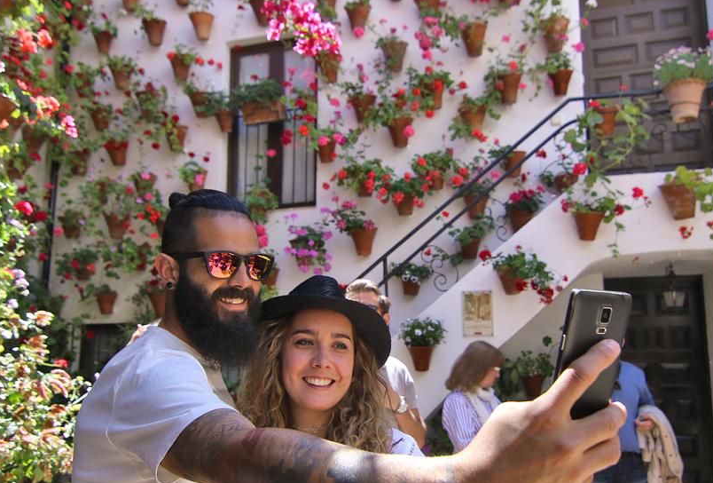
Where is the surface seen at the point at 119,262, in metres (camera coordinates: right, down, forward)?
(-2.75, 0.25, 7.44)

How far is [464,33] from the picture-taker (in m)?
6.86

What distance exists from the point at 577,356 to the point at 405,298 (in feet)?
18.8

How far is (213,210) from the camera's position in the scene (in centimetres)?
184

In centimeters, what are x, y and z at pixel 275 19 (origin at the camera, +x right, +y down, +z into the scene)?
(-60, -164, 474)

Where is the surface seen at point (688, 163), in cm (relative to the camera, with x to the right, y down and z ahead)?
(355, -83, 661)

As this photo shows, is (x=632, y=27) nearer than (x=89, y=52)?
Yes

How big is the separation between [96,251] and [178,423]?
7.16 metres

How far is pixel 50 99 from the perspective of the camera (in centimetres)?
404

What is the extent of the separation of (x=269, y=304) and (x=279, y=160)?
5.87 meters

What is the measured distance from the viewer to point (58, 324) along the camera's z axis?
716 centimetres

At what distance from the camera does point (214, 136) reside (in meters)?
7.87

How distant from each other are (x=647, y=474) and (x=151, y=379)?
15.2 feet

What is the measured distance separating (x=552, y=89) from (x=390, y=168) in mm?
1919

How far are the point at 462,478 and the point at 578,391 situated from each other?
19cm

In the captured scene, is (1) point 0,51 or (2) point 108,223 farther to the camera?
(2) point 108,223

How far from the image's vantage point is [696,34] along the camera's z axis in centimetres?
677

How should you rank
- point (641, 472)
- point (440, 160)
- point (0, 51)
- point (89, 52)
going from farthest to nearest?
point (89, 52) > point (440, 160) > point (641, 472) > point (0, 51)

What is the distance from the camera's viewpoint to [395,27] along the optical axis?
738 centimetres

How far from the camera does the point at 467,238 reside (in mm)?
6391

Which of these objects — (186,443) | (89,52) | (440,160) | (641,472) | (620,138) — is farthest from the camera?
(89,52)

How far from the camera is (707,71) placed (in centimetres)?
536

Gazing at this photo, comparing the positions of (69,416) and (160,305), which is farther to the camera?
(160,305)
